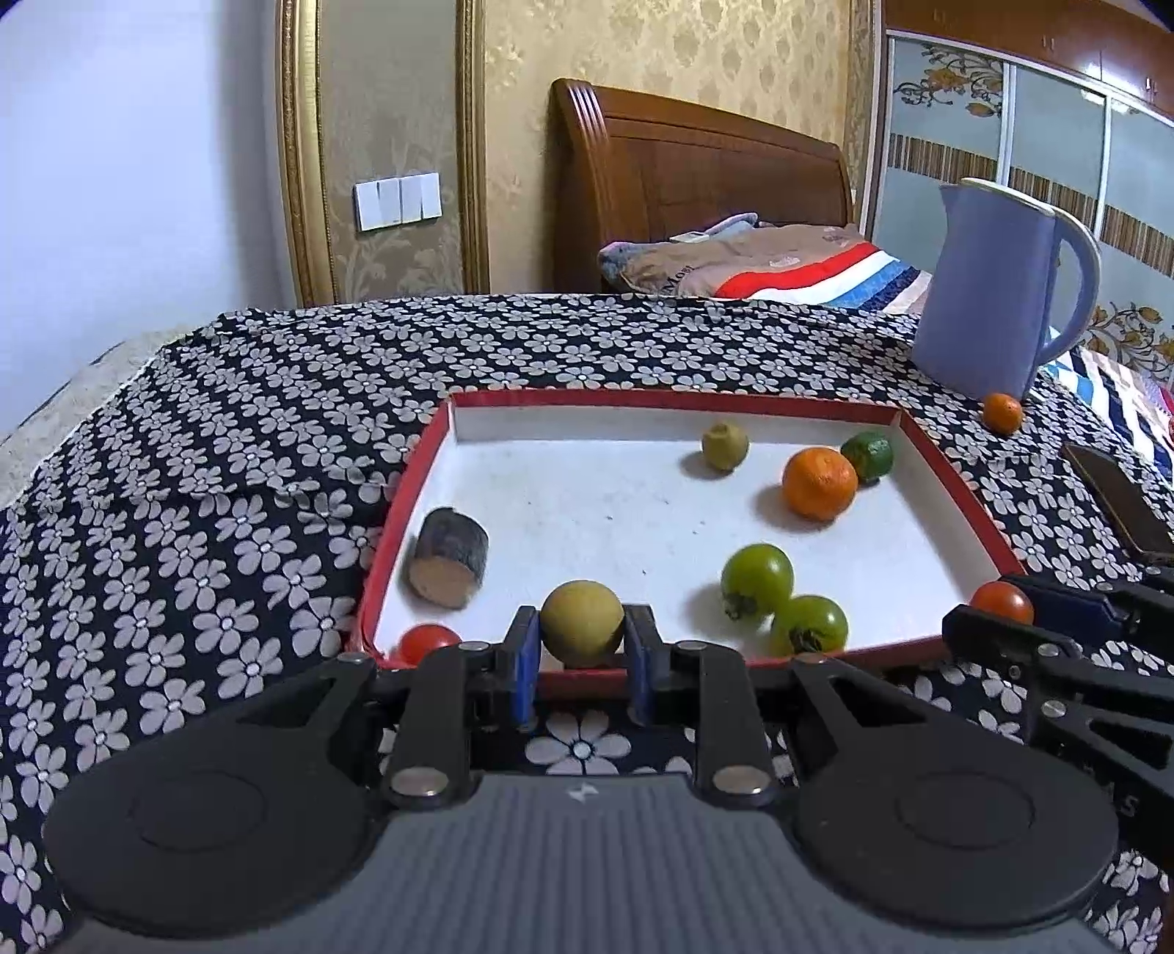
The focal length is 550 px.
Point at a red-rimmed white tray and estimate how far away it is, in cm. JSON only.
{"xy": [580, 485], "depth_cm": 32.0}
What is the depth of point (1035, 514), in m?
0.310
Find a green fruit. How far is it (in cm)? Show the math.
Location: (756, 577)
Endpoints: (756, 544), (758, 619)
Span in the image = √((758 - 756)² + (619 - 544)²) = 75 px
True span ≈ 3.4 cm
Distance = focal length · true span / span in the image = 550 · 3.4 / 75 = 24.9 cm
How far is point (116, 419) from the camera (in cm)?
39.3
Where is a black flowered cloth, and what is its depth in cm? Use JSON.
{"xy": [185, 558], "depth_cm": 26.2}
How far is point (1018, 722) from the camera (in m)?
0.180
